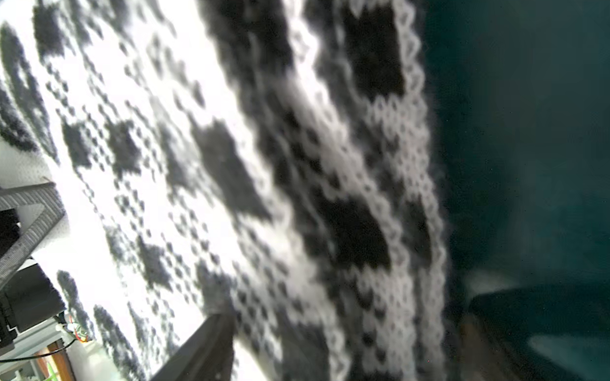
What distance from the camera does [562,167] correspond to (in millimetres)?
68

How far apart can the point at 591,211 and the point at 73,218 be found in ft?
0.805

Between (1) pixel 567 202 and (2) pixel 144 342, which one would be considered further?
(2) pixel 144 342

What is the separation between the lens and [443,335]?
0.091 meters

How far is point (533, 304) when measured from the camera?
0.081 meters

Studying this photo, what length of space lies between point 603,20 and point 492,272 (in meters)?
0.059

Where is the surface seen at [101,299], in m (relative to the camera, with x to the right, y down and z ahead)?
(-0.124, 0.061, 0.224)

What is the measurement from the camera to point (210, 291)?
122 millimetres

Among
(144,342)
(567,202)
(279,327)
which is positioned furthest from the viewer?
(144,342)

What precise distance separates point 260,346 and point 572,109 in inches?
4.00

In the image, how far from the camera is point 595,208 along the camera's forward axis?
0.066m

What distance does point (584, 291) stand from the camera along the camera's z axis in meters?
0.072

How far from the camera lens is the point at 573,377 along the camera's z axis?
0.263 ft

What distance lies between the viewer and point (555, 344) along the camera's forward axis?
3.17 inches

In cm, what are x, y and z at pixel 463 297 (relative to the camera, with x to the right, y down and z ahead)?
(4.5, 2.8, 9.3)

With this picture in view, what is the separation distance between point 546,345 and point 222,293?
94 millimetres

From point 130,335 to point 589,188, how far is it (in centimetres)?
22.8

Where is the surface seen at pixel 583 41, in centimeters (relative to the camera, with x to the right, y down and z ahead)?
(5.5, -2.7, 5.8)

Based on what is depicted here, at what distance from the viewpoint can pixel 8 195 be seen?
199 mm

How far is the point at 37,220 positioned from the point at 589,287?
0.870 feet

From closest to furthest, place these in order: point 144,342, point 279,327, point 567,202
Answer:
point 567,202
point 279,327
point 144,342

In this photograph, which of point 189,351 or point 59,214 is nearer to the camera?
point 189,351
